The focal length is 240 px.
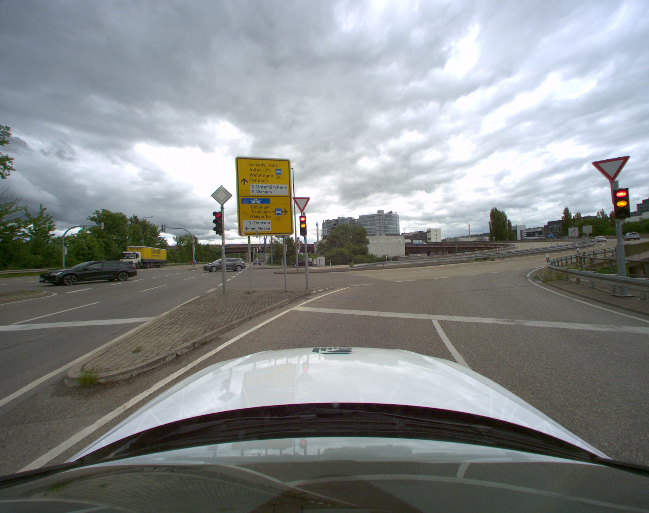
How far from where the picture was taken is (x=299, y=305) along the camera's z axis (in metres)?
7.40

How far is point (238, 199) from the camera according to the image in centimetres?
996

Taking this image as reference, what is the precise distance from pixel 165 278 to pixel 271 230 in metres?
15.1

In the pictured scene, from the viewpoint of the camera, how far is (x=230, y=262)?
29371 millimetres

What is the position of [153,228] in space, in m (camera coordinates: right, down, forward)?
(-41.19, -6.13, 57.07)

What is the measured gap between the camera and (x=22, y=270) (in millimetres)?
26072

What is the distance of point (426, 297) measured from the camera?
333 inches

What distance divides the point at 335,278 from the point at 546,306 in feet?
37.2

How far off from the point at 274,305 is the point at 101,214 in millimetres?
50306

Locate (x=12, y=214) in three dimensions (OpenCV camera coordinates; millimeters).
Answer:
(-36216, -4538, 27749)

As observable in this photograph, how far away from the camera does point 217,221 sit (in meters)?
9.54

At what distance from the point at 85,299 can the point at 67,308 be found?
2.10 meters

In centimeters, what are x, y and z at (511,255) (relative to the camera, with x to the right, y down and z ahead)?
(2602, 2, 3456)

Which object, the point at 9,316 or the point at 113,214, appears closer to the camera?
the point at 9,316

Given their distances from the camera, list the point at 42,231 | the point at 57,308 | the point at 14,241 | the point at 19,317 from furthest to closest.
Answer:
the point at 42,231 > the point at 14,241 > the point at 57,308 > the point at 19,317

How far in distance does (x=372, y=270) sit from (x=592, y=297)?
1638cm

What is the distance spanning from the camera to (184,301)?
8692 mm

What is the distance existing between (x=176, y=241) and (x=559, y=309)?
91.3m

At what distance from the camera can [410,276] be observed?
17.0 m

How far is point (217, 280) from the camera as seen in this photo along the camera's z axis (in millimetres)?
17696

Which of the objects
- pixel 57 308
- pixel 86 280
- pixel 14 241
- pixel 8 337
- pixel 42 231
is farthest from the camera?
pixel 42 231

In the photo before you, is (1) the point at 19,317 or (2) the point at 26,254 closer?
(1) the point at 19,317

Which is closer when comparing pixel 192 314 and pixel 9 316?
pixel 192 314
